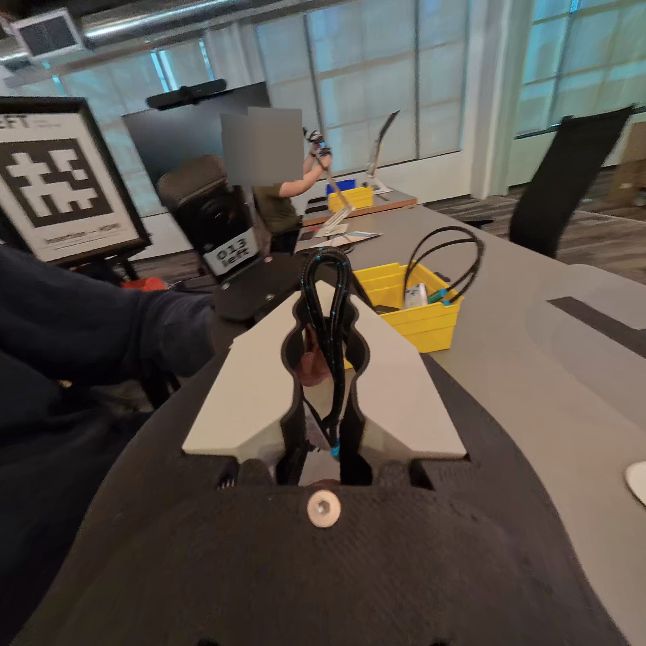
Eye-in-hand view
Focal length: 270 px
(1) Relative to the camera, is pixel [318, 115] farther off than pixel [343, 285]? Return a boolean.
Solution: true
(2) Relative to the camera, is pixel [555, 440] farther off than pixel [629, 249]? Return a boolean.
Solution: false
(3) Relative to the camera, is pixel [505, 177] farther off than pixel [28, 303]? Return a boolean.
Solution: true
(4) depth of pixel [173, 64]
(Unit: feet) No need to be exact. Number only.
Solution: 13
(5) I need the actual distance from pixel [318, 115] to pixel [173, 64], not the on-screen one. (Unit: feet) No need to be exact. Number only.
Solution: 7
